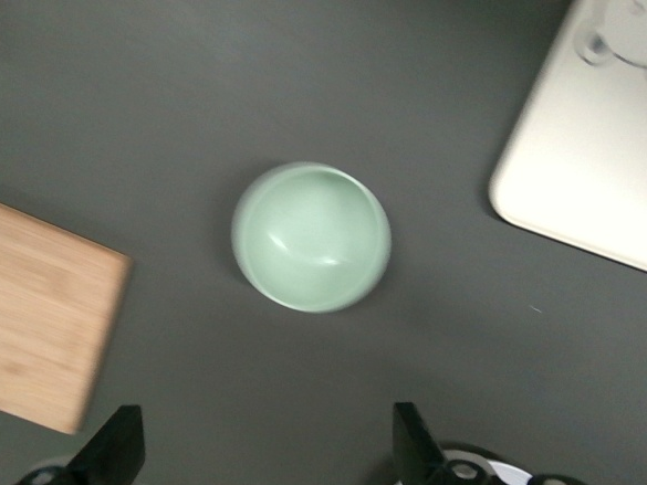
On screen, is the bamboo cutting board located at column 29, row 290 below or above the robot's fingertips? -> above
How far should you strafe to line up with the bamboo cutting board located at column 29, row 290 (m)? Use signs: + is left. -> 0.278
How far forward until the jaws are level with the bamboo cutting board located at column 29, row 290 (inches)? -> 11.7
